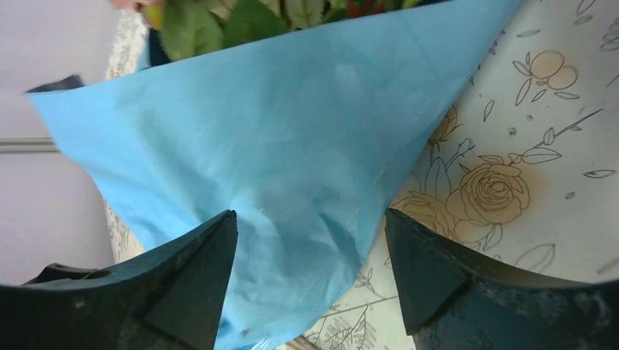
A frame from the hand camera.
> Distance from camera to the spot at 102,96: does it exceed 7 cm? True or false?
true
> How far do you reckon the spot at 356,28 is from the spot at 101,235? Tell me briefly.
Close to 83.9 cm.
> Which is the more distant of the spot at 101,235 and the spot at 178,306? Tell me briefly.
The spot at 101,235 sits farther back.
